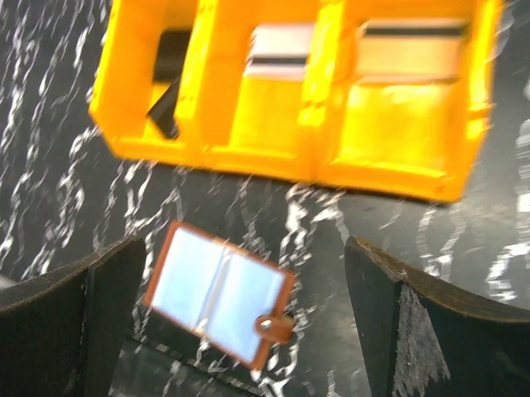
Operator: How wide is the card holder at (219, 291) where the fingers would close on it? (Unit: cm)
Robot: The card holder at (219, 291): about 10.1 centimeters.
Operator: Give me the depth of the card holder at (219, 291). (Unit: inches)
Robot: The camera is 14.8 inches from the card holder at (219, 291).
